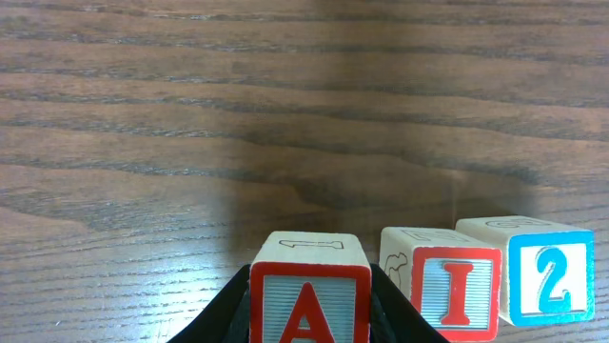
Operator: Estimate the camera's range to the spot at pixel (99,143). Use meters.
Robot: The range from the camera to the spot at pixel (99,143) is 0.114 meters.
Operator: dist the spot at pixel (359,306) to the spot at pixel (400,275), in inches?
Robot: The spot at pixel (400,275) lies at a distance from the spot at pixel (359,306) of about 1.3 inches.
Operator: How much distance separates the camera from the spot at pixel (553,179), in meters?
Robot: Seen from the camera, the spot at pixel (553,179) lies at a depth of 0.130 meters.
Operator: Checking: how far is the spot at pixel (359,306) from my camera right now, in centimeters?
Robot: From where the picture was taken, the spot at pixel (359,306) is about 7.4 centimeters away.
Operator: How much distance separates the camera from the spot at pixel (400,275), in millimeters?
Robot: The spot at pixel (400,275) is at a depth of 101 millimeters.
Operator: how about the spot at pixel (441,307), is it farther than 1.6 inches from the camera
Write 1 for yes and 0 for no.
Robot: 1
